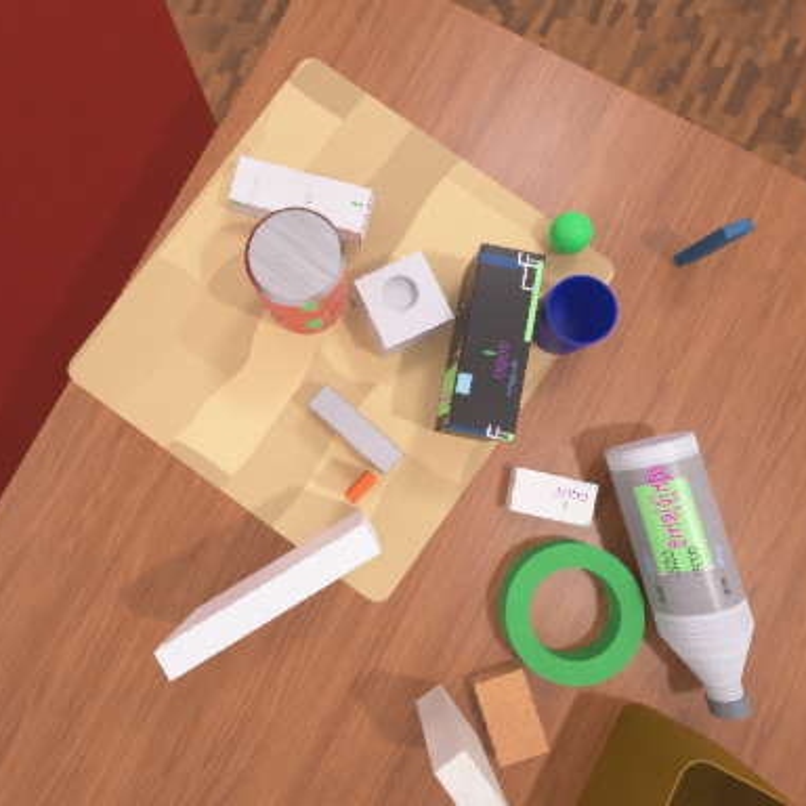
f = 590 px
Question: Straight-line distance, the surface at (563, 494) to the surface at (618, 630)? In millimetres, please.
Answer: 118 mm

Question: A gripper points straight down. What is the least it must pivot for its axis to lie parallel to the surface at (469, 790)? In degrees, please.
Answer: 90°

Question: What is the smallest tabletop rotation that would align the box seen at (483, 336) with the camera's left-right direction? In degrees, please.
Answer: 79°

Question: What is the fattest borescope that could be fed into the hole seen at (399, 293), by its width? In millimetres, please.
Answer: 31 mm

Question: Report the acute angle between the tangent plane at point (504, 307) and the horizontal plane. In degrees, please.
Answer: 0°

